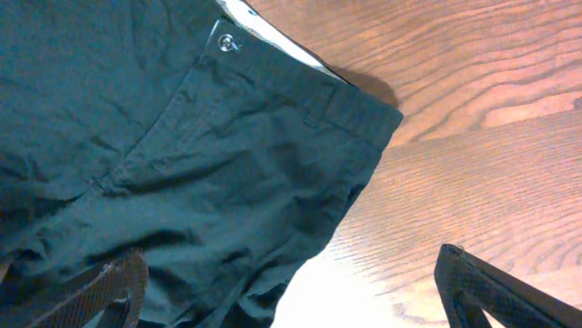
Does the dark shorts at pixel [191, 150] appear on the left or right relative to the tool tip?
left

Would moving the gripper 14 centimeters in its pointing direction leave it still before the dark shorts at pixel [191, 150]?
yes

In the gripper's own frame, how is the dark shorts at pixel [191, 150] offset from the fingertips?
10.4 centimeters left, 4.7 centimeters down, 21.7 centimeters forward

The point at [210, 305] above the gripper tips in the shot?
no

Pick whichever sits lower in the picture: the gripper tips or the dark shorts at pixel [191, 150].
the gripper tips

